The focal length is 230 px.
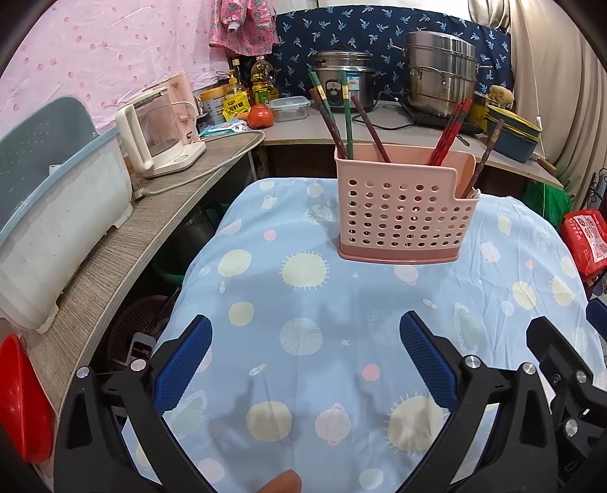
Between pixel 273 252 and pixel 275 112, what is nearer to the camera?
pixel 273 252

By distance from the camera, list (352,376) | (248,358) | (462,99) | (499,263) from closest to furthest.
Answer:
(352,376), (248,358), (499,263), (462,99)

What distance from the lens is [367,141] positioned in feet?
1.85

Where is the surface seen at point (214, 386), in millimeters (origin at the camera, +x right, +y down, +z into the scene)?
(-97, 153, 208)

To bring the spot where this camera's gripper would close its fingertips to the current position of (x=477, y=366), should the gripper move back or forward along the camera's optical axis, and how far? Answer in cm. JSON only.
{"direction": "back", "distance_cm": 7.6}

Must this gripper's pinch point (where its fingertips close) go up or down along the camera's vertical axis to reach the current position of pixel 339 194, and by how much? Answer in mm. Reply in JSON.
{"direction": "up", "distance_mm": 95}

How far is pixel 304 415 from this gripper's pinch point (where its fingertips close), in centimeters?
14.0

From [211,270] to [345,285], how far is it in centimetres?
19.7

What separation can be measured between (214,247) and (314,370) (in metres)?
0.25

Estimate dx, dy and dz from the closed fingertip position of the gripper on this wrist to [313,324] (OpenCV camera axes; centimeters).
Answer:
(1.1, 5.5, 12.7)

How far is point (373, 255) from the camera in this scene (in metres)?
0.31

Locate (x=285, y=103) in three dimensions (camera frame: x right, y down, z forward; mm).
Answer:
(-67, -509, 721)

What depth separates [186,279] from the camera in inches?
13.61

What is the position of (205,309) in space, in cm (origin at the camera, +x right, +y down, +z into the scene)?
(-13.0, 8.4, 28.3)

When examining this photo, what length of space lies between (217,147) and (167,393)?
631mm

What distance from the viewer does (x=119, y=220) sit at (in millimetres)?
348

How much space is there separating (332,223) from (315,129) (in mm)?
425

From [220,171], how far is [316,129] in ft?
1.17

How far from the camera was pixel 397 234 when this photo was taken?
281 mm

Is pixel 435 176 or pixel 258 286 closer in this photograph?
pixel 435 176

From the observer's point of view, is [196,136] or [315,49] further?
[315,49]

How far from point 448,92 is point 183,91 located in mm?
819

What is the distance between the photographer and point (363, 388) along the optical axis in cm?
19.7

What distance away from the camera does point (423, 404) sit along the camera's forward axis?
0.561 ft

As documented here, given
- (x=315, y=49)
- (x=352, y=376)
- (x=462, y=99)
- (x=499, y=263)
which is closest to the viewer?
(x=352, y=376)

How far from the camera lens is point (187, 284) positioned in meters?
0.33

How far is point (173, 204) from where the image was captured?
373 millimetres
